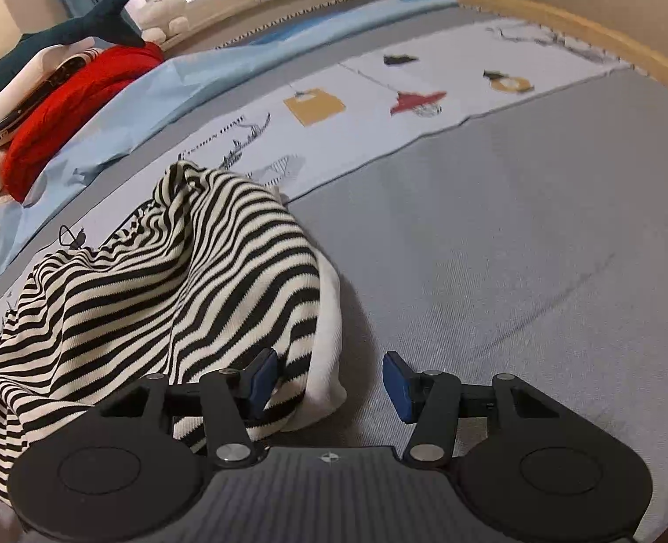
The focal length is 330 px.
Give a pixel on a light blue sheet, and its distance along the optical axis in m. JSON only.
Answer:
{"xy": [128, 113], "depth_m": 0.597}

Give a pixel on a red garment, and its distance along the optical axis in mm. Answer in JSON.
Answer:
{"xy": [70, 113], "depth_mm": 550}

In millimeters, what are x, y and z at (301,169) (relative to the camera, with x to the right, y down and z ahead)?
(-33, -104, 324)

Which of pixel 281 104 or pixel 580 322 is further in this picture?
pixel 281 104

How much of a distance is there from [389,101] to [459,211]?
0.684 ft

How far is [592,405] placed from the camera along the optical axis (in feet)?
0.422

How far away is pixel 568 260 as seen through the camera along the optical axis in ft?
0.598

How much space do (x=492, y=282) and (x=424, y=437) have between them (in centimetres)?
15.7

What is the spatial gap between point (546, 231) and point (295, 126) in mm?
315

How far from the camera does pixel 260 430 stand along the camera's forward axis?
0.132m

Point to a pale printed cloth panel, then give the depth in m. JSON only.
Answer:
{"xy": [378, 104], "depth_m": 0.362}

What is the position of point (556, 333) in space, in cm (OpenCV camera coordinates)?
(13.2, 3.5, 16.0)

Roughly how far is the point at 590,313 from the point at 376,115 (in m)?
0.299

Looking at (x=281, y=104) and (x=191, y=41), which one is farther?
(x=191, y=41)

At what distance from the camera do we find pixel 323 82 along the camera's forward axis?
1.501 feet

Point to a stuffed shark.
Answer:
(84,34)

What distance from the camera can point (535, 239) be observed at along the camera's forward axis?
0.199 meters

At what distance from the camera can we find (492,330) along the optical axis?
0.175 meters

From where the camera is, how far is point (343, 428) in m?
0.169

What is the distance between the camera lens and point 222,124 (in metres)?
0.477

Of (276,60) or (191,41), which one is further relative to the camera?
(191,41)
